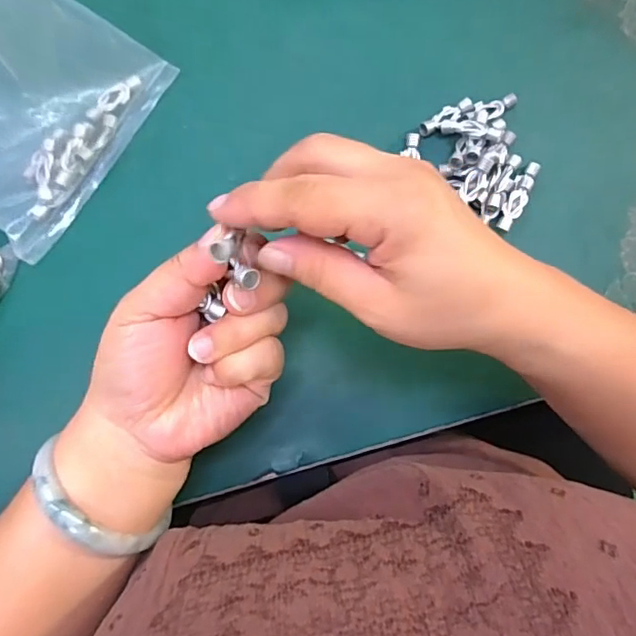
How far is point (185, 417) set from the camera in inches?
9.61

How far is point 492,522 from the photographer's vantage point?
0.673ft

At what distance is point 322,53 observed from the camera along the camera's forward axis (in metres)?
0.350

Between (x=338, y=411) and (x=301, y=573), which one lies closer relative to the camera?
(x=301, y=573)

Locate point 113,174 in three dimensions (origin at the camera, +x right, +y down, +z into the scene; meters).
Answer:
(-0.122, -0.088, 0.339)

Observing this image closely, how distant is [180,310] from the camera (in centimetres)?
23.4

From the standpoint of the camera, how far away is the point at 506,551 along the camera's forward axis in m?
0.191

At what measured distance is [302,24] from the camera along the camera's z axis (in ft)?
1.155

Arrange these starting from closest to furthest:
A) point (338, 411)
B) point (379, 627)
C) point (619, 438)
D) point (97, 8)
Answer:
point (379, 627)
point (619, 438)
point (338, 411)
point (97, 8)

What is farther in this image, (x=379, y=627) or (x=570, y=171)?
(x=570, y=171)

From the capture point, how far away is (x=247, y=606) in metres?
0.194

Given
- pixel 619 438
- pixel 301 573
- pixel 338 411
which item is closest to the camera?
pixel 301 573

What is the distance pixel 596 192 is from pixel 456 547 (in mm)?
247

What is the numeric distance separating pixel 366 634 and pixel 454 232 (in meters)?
0.139

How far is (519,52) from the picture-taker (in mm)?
345

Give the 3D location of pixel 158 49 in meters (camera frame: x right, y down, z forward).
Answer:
(-0.099, -0.170, 0.350)

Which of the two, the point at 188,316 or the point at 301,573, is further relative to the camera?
the point at 188,316

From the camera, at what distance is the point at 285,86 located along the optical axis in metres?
0.348

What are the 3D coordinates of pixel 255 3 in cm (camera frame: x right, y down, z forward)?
(-3.9, -20.6, 35.4)

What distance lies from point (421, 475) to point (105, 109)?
0.279 m

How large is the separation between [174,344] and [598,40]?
1.100 ft

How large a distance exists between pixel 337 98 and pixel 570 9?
0.172 metres

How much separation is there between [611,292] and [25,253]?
13.87 inches
